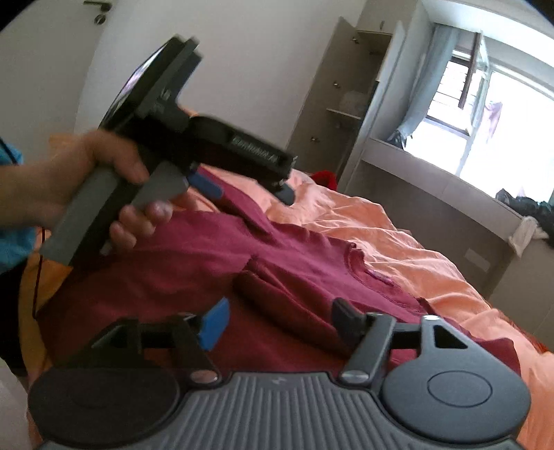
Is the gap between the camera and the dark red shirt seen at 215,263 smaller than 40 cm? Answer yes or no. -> yes
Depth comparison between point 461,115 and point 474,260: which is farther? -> point 474,260
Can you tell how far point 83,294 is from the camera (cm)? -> approximately 14.5 cm
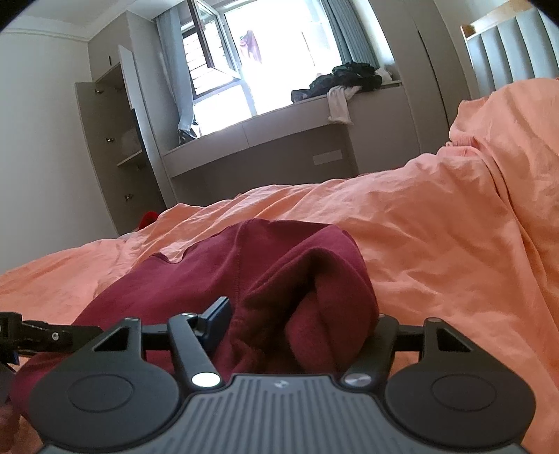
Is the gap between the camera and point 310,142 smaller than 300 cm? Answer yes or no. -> yes
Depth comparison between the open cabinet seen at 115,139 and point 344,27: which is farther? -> the open cabinet seen at 115,139
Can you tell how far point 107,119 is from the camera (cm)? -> approximately 174.7 cm
